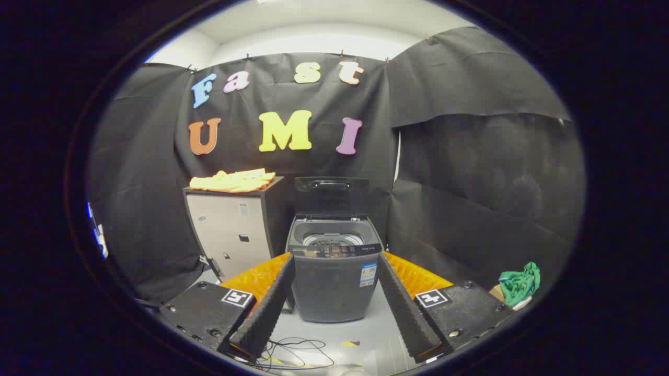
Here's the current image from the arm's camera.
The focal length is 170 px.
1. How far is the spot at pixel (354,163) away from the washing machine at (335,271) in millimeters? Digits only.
876
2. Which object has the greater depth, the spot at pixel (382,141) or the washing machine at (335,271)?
spot at pixel (382,141)
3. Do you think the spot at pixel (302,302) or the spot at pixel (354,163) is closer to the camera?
spot at pixel (302,302)
